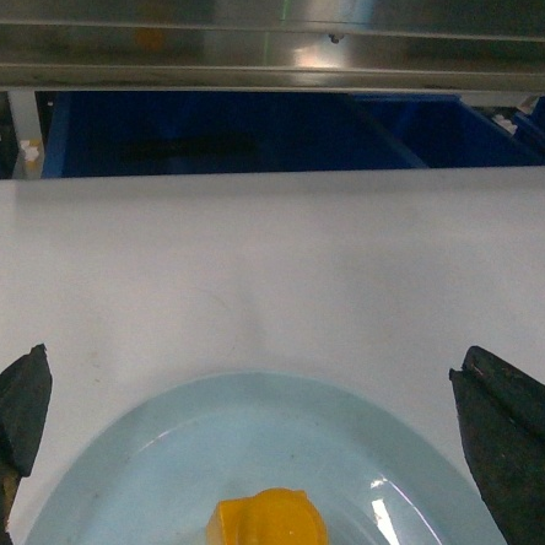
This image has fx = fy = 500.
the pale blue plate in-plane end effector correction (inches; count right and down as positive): (+0, +4)
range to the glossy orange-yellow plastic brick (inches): 6
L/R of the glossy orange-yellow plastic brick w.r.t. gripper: right
